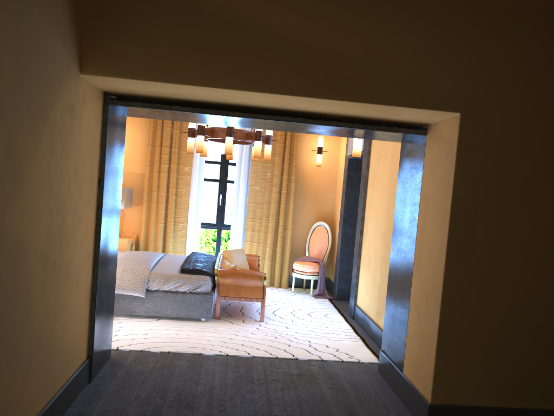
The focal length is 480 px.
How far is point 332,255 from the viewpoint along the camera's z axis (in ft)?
26.1

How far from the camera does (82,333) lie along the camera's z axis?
3.48 m

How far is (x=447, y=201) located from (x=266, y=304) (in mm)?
3794

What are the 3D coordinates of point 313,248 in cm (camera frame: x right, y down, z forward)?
(60, 50, 784)

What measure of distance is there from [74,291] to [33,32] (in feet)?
5.51

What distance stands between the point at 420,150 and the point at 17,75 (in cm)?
290

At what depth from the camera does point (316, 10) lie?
3100 millimetres

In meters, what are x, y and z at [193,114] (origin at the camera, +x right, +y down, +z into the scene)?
(-0.64, -0.79, 3.69)

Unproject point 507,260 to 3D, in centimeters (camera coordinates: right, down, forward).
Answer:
(159, 29, 331)

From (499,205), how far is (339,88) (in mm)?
1357

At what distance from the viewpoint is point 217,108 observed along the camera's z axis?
3.84 metres

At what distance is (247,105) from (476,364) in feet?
8.14

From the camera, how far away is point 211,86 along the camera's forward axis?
10.1 feet

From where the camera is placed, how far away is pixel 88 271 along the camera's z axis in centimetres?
351

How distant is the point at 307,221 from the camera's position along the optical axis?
8039 millimetres

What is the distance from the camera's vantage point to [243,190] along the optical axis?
7754 millimetres

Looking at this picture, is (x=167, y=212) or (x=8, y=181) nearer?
(x=8, y=181)

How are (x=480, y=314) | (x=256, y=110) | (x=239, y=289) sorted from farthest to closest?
(x=239, y=289), (x=256, y=110), (x=480, y=314)

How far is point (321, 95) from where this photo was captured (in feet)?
10.3

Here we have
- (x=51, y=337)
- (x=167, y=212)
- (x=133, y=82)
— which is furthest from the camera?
(x=167, y=212)

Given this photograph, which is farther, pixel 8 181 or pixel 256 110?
pixel 256 110

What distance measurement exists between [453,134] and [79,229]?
8.62ft

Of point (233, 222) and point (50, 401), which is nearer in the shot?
point (50, 401)
